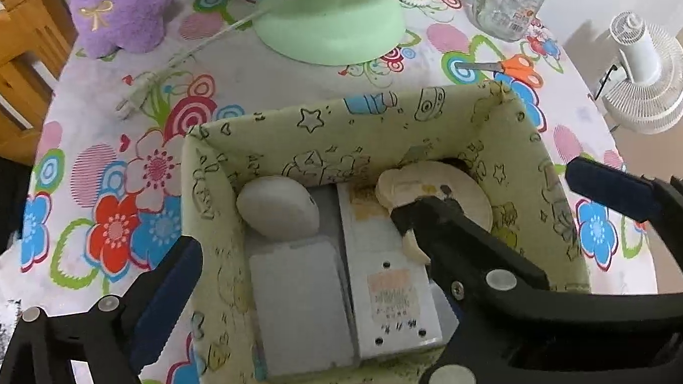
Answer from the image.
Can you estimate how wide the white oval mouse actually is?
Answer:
I'd put it at 4.7 cm.
